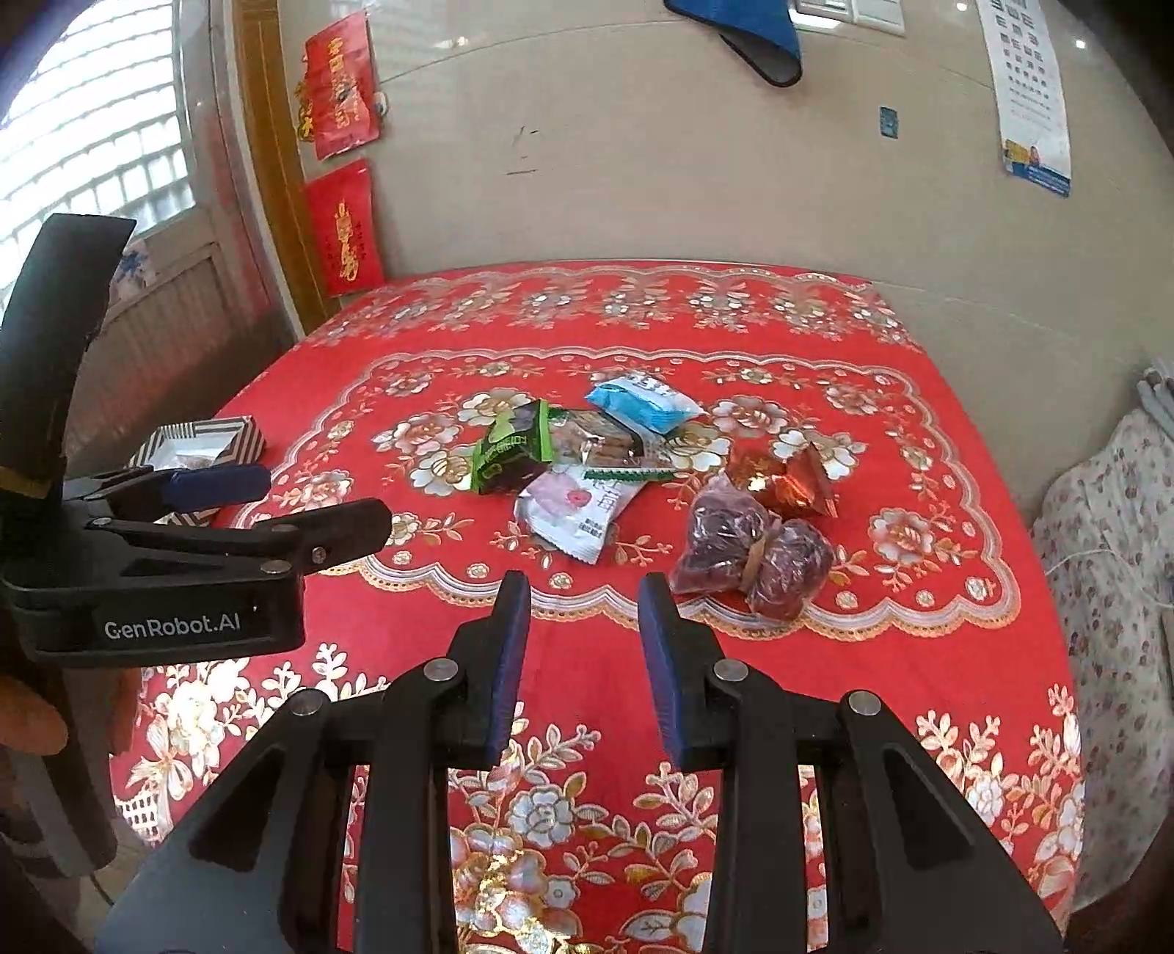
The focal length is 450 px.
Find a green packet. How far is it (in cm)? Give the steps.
Pixel: (515, 452)
Edges: (508, 409), (513, 490)
Span in pixels = √((513 − 508)² + (490 − 409)²) = 81 px
Real span ≈ 5.3 cm
Distance from the camera = focal length × real span ÷ span in pixels = 450 × 5.3 ÷ 81 = 29.4 cm
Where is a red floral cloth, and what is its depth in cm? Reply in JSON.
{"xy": [585, 846], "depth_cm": 13.6}
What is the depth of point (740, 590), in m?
0.207
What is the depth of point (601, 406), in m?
0.337
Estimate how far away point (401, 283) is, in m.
0.703
